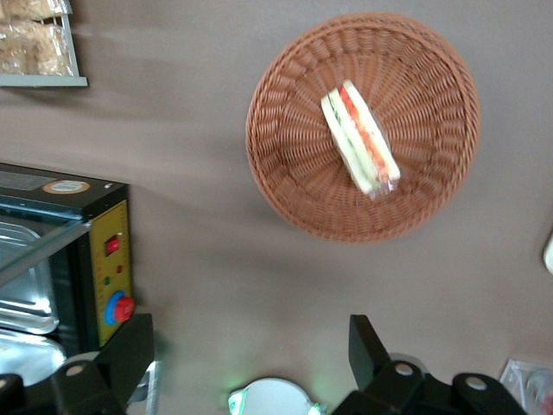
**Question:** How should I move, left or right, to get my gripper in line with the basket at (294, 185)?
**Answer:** Right

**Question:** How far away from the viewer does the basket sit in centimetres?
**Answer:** 50.7cm

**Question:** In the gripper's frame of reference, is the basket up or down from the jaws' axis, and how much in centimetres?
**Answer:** 3.4cm up

